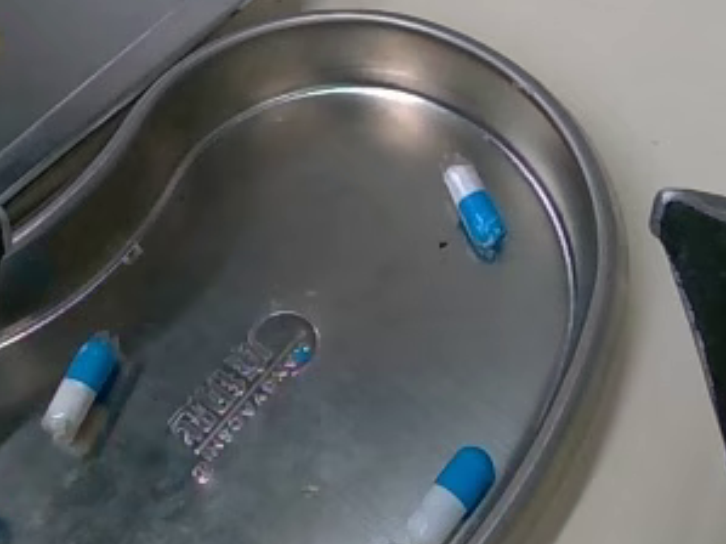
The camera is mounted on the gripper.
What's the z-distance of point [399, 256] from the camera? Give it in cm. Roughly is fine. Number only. 20
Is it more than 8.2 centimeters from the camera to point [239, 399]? yes
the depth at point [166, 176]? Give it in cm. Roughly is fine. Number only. 21
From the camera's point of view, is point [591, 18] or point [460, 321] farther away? point [591, 18]
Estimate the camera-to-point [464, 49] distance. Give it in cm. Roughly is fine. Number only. 21
